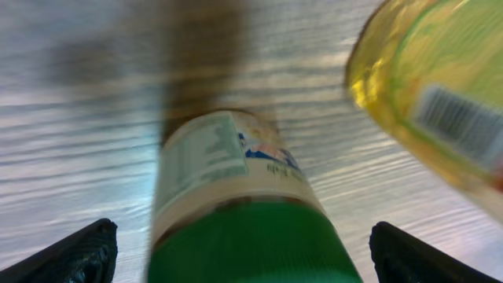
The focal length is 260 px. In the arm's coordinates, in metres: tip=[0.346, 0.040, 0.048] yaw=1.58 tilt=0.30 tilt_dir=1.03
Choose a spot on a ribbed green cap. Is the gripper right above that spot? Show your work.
Ribbed green cap: pixel (259, 242)
Where the gripper would land: (224, 152)
Gap right in the image ≈ -0.003 m
Gap up in the image ≈ 0.025 m (measured parallel to the ground, though from here the point appears below the landing spot)
Image right, in the arm's axes = (cos(yaw), sin(yaw)) = (cos(1.58), sin(1.58)) = (-0.009, 1.000)
Image up, in the arm's axes = (-sin(yaw), cos(yaw)) = (-1.000, -0.009)
Move = gap right × image right + gap up × image up = -0.003 × (-0.009, 1.000) + 0.025 × (-1.000, -0.009) = (-0.025, -0.003) m
Goal = tip + move = (0.346, 0.040) + (-0.025, -0.003) = (0.321, 0.037) m
Distance to move = √((-0.025)² + (-0.003)²) = 0.025 m
Lined up (within 0.02 m)? 0.025 ≥ 0.02, so no
